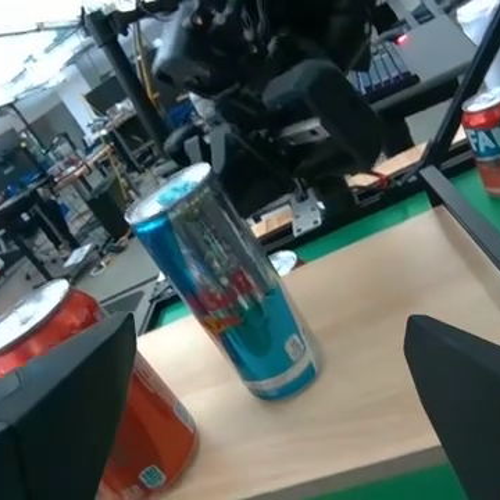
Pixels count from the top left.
Q: How far does the slim can near 227,293 sit to either side of the jaws? (in cm)
A: 1.2 cm to the left.
Q: How far ahead of the fingertips, in the direction they point, is the slim can near 227,293? (in cm)
A: ~11.2 cm.
